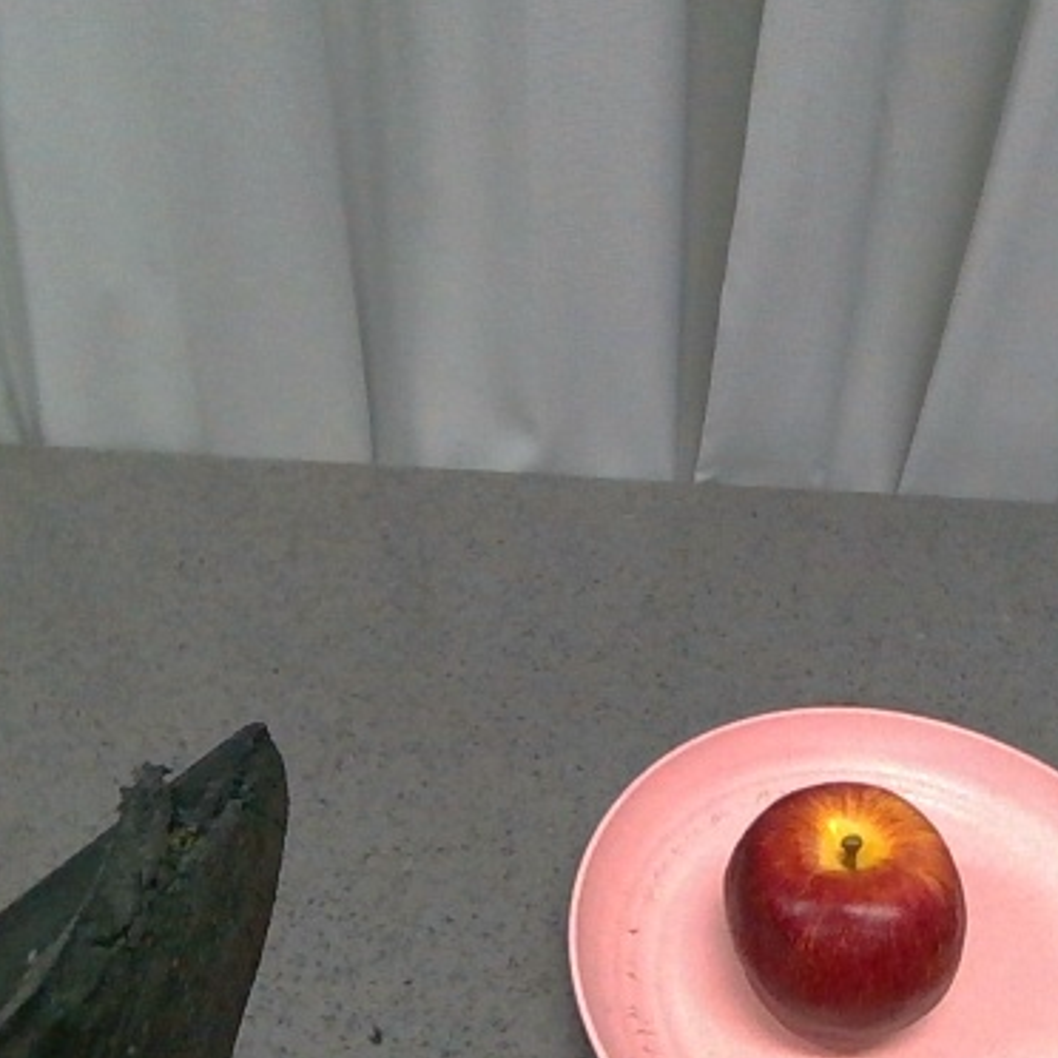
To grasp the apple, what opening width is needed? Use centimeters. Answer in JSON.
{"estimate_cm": 7.5}
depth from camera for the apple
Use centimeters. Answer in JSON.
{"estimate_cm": 35.3}
